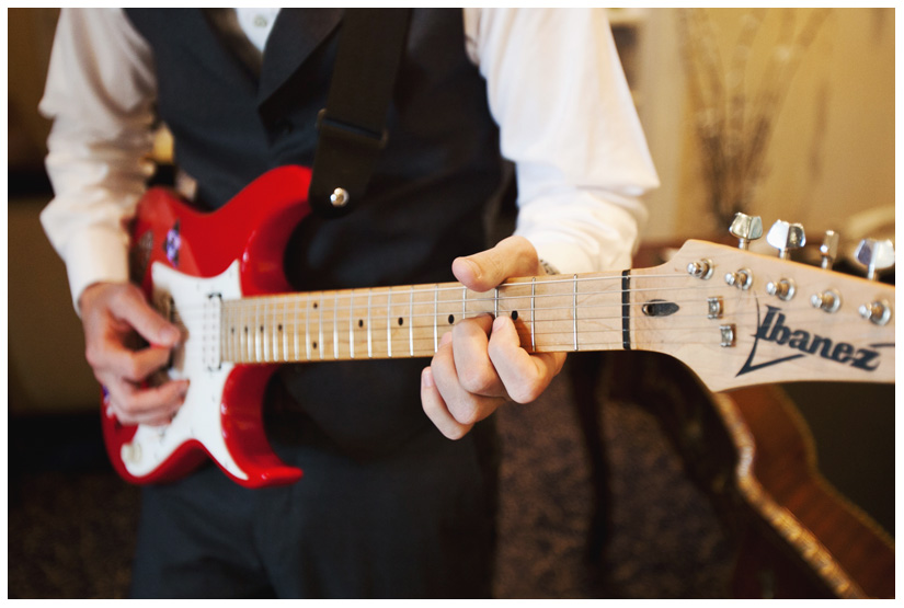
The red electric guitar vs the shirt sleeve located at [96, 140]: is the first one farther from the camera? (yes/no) no
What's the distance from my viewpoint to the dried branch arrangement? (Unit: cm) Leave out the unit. 161.4
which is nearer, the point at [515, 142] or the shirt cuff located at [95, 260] point at [515, 142]
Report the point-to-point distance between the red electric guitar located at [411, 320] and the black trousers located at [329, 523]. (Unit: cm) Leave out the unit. 21.3
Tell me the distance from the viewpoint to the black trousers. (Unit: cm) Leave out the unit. 59.7
